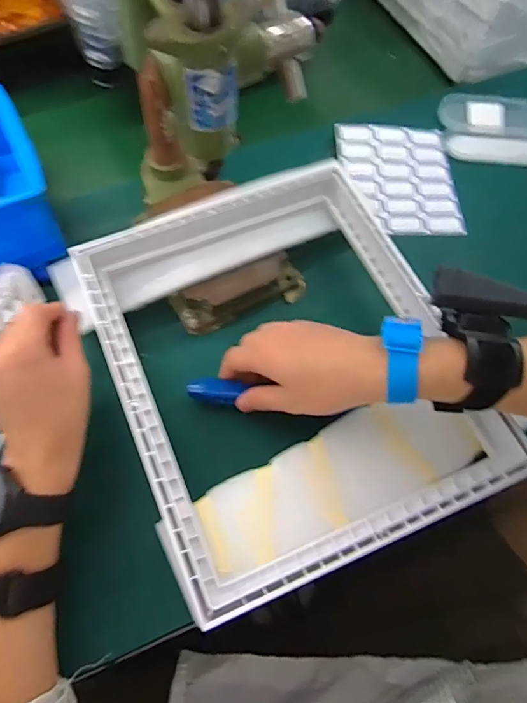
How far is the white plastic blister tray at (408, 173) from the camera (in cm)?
55.2
